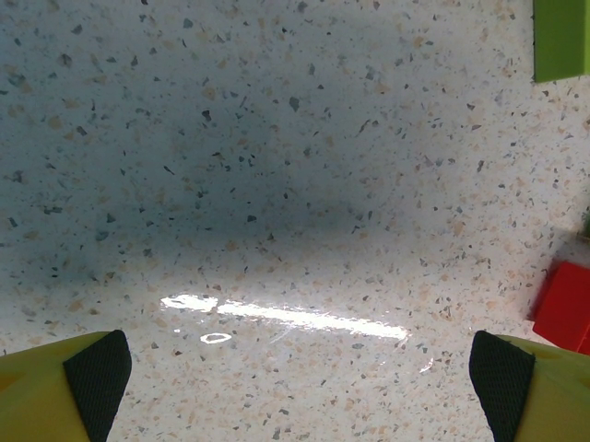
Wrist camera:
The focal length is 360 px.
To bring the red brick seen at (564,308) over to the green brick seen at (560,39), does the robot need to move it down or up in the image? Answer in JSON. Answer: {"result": "up"}
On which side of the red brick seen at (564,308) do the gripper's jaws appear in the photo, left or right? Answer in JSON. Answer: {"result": "left"}
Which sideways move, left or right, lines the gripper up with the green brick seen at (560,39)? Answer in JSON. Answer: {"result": "right"}
